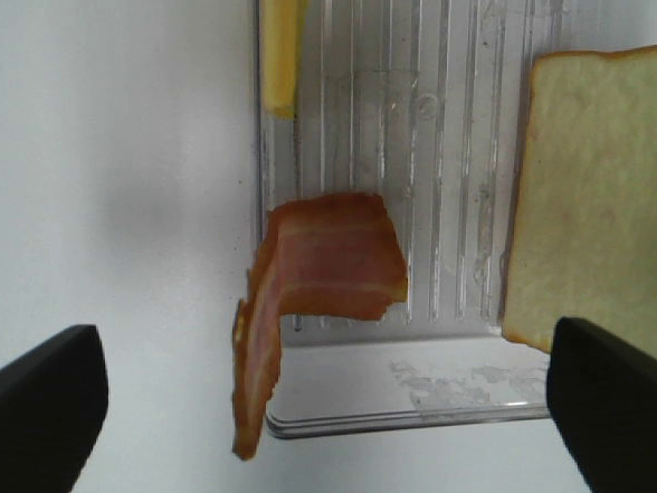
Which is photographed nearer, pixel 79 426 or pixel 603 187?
pixel 79 426

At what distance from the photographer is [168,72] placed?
18.9 cm

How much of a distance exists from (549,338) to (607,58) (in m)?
0.10

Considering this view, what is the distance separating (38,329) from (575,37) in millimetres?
226

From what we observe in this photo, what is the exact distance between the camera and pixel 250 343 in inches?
4.70

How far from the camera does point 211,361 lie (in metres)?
0.21

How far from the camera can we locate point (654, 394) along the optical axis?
89mm

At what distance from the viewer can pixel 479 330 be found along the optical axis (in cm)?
22.8

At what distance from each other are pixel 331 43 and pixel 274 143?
0.04 m

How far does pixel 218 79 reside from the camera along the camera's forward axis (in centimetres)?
19.2

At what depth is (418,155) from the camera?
0.21m

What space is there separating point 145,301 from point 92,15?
10.0 centimetres

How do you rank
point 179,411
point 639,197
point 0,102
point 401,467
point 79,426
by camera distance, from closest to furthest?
point 79,426, point 639,197, point 0,102, point 179,411, point 401,467

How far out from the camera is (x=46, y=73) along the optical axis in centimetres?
18.3

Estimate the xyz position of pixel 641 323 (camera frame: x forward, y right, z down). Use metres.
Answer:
(0.158, 0.088, 0.022)

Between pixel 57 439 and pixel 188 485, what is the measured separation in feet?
0.43

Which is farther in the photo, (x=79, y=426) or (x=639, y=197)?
(x=639, y=197)

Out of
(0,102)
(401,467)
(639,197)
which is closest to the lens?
(639,197)

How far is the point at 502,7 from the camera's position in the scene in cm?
20.3

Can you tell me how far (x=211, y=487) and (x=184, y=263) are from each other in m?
0.09

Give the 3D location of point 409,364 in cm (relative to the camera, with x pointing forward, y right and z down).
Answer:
(21.0, 3.0, 4.4)

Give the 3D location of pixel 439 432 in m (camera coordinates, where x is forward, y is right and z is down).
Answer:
(0.234, 0.046, 0.076)

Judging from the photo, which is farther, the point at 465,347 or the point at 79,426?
the point at 465,347
